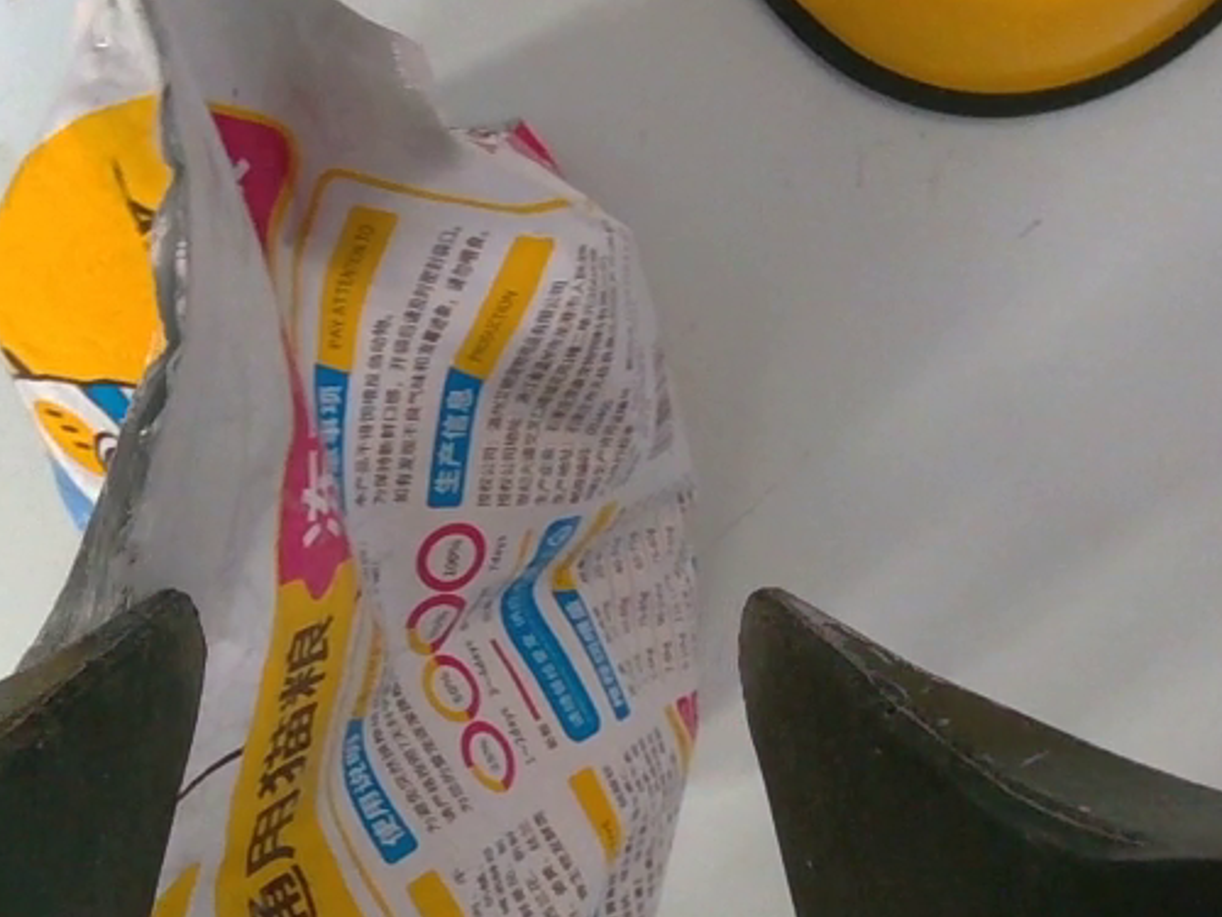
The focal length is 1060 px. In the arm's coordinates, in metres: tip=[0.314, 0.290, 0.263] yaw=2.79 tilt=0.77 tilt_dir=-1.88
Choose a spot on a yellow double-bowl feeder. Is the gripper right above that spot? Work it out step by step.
Yellow double-bowl feeder: pixel (981, 18)
Where the gripper would land: (486, 506)
Gap right in the picture ~ 0.163 m
Gap up in the picture ~ 0.146 m
Picture right, in the arm's axes = (cos(yaw), sin(yaw)) = (cos(2.79), sin(2.79)) = (-0.939, 0.344)
Picture up, in the arm's axes = (-sin(yaw), cos(yaw)) = (-0.344, -0.939)
Move = gap right * picture right + gap up * picture up = 0.163 * (-0.939, 0.344) + 0.146 * (-0.344, -0.939) = (-0.203, -0.081) m
Target = tip + move = (0.314, 0.290) + (-0.203, -0.081) = (0.111, 0.209) m
Distance to move = sqrt((-0.203)**2 + (-0.081)**2) = 0.219 m
Lined up (within 0.02 m)? 0.219 >= 0.02, so no
